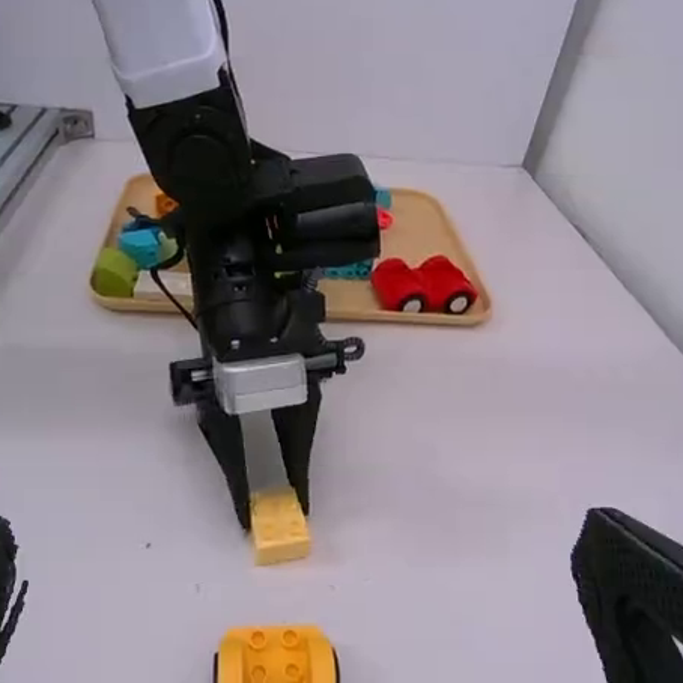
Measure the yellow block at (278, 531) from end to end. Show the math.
Real span ≈ 4.1 cm
Edges: (272, 491), (284, 560)
Span in pixels = √((284 − 272)² + (560 − 491)²) = 70 px
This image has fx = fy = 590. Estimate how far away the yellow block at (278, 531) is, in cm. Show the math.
Depth = focal length × real span ÷ span in pixels = 590 × 4.1 ÷ 70 = 34.6 cm
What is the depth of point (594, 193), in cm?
74.4
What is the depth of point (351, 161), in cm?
35.2
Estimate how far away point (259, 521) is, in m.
0.347
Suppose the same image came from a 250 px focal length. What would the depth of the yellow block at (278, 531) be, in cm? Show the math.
Depth = focal length × real span ÷ span in pixels = 250 × 4.1 ÷ 70 = 14.6 cm
